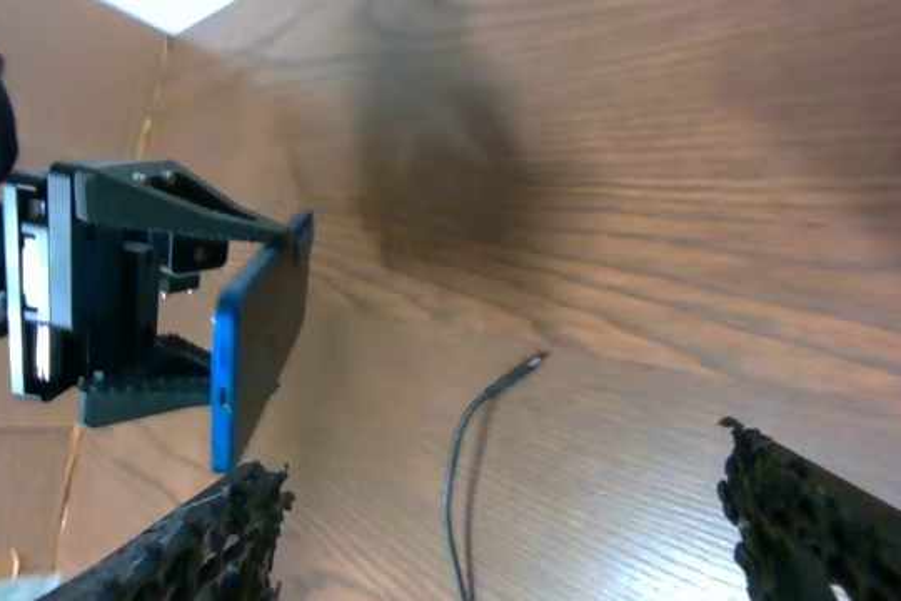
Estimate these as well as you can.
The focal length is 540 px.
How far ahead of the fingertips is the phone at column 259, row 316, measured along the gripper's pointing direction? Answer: about 4.8 in
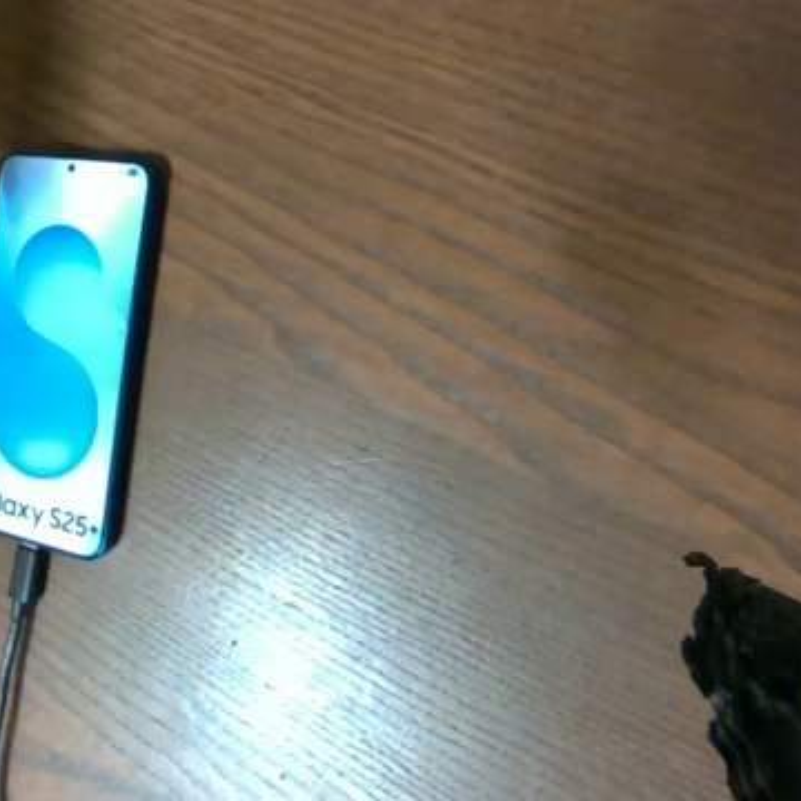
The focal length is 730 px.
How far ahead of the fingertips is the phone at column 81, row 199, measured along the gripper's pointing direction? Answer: about 8.5 in
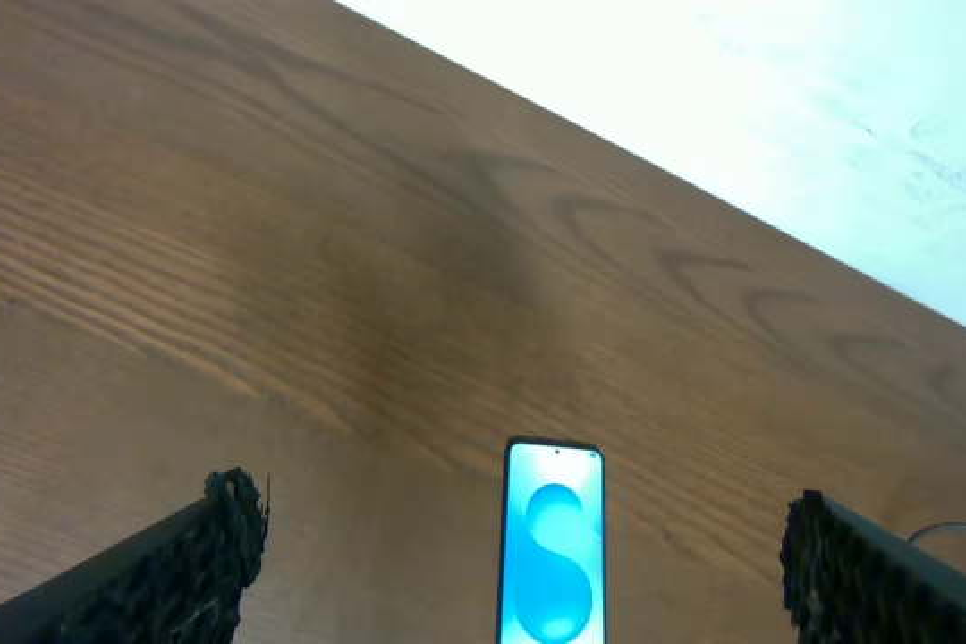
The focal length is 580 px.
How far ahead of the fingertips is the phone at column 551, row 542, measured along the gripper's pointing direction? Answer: about 8.7 in
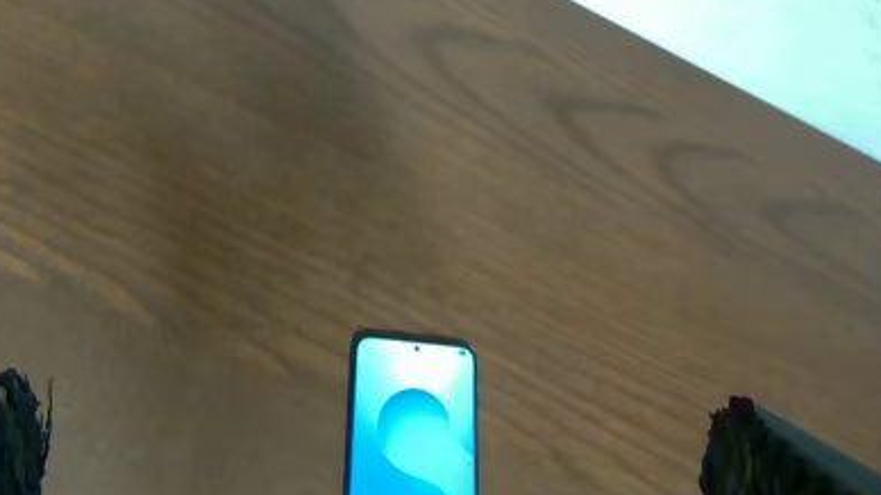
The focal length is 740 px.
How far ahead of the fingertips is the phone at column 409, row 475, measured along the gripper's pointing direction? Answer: about 8.5 in
